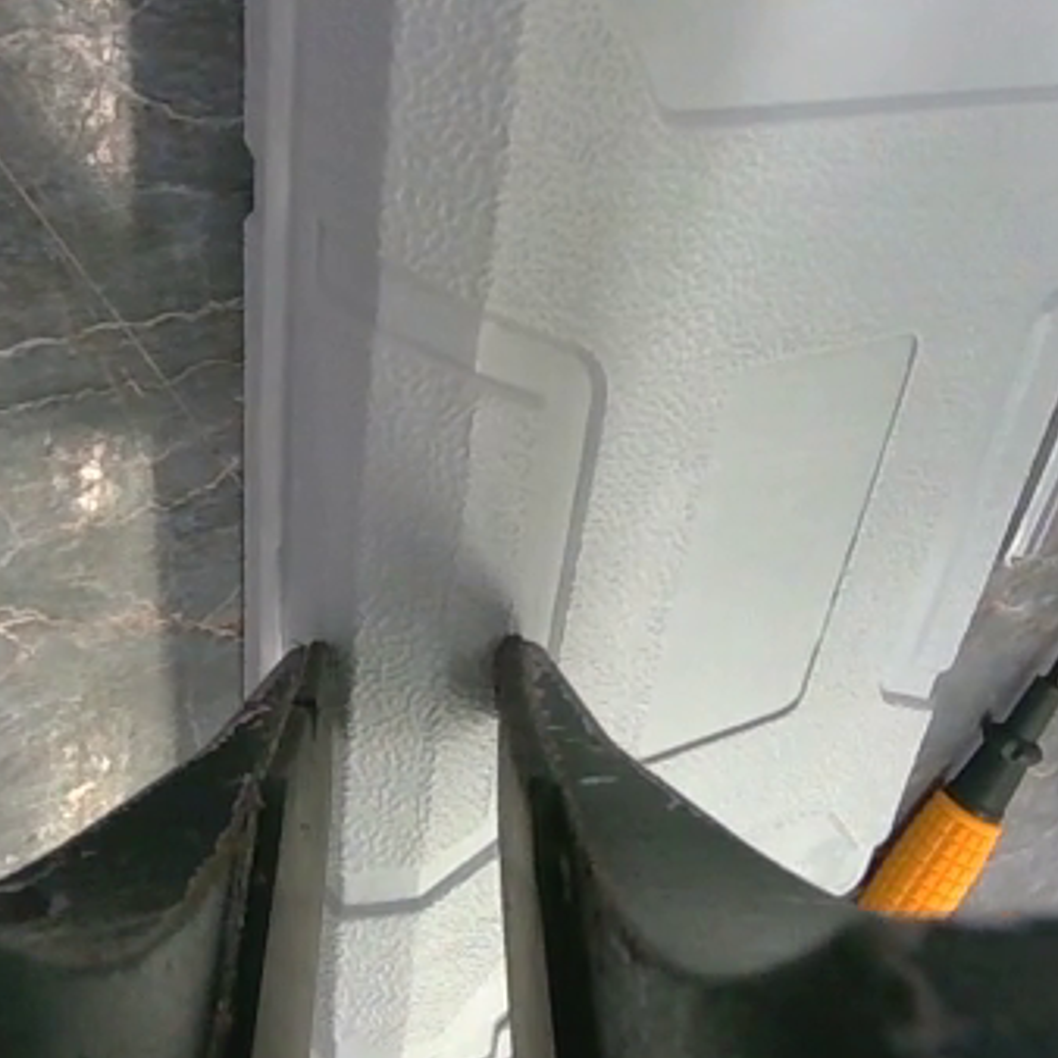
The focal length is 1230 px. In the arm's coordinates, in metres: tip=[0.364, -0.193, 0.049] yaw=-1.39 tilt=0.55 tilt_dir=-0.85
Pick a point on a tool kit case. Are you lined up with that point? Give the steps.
Tool kit case: at (708, 111)
Where the gripper would land: (409, 675)
Error right in the picture ≈ 0.029 m
Error up in the picture ≈ 0.066 m
Picture right, in the arm's axes = (cos(yaw), sin(yaw)) = (cos(-1.39), sin(-1.39)) = (0.180, -0.984)
Picture up, in the arm's axes = (-sin(yaw), cos(yaw)) = (0.984, 0.180)
Move = error right × picture right + error up × picture up = 0.029 × (0.180, -0.984) + 0.066 × (0.984, 0.180) = (0.070, -0.017) m
Goal = tip + move = (0.364, -0.193) + (0.070, -0.017) = (0.434, -0.210) m
Length of the move = √(0.070² + (-0.017)²) = 0.072 m
Lined up (within 0.02 m)? 0.072 ≥ 0.02, so no
